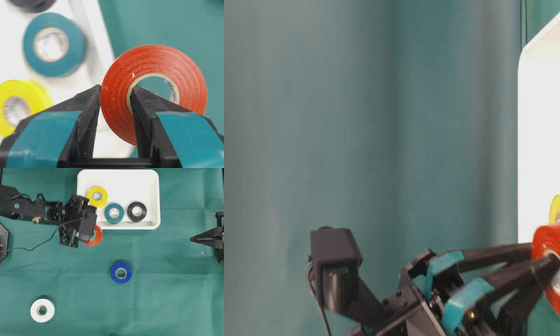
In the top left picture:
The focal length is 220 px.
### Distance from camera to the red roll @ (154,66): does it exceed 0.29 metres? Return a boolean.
False

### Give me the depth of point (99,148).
0.23 metres

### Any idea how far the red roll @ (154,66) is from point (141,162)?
0.09 metres

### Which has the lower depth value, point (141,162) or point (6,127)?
Point (141,162)

